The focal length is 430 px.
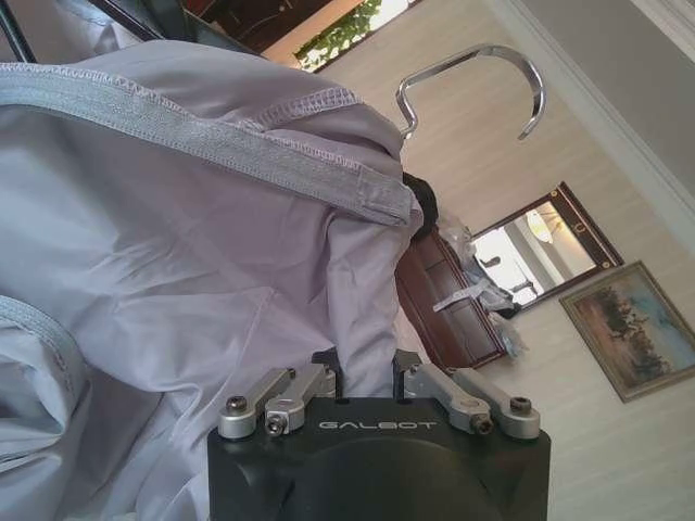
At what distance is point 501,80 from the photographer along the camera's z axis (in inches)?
145.86

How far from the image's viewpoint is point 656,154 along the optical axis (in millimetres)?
3090

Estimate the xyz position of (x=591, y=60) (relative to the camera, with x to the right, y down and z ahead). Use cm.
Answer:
(189.8, -155.4, 321.2)

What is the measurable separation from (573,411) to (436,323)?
3.835 feet

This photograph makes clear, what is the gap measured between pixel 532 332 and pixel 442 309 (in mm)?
788

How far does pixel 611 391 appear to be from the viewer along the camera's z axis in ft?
9.617

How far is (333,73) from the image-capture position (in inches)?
170.35

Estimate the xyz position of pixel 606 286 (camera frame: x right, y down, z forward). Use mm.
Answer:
(1920, 166, 3067)

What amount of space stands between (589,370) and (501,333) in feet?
2.538

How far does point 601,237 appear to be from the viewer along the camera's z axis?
3.104 meters

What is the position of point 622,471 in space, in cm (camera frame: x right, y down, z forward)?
(187.4, 139.8, 281.3)

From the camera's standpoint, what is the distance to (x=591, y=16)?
2910mm

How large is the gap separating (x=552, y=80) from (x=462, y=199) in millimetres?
1226

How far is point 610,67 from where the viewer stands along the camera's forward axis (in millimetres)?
3027

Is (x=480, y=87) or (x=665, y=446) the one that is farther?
(x=480, y=87)

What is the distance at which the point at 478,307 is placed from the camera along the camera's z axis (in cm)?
290.5

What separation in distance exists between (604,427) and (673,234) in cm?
144.8

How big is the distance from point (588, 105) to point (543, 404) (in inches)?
93.75

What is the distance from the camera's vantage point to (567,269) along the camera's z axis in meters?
3.164
